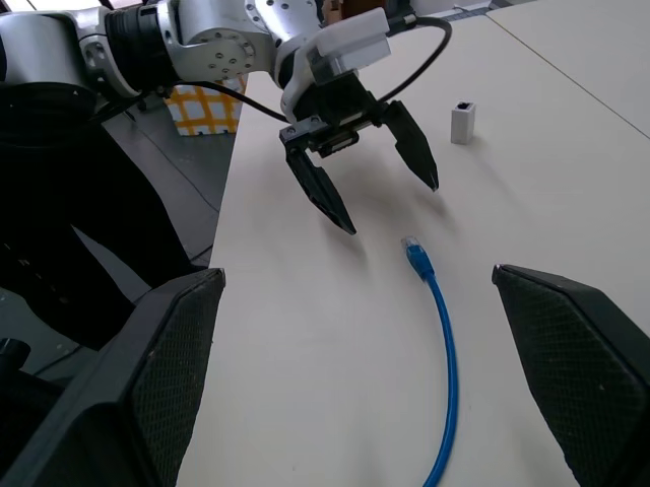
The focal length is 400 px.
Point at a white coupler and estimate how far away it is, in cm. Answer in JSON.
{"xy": [464, 122], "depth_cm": 37.0}
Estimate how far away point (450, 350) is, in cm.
23.3
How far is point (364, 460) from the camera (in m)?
0.21
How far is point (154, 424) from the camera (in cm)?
6.4
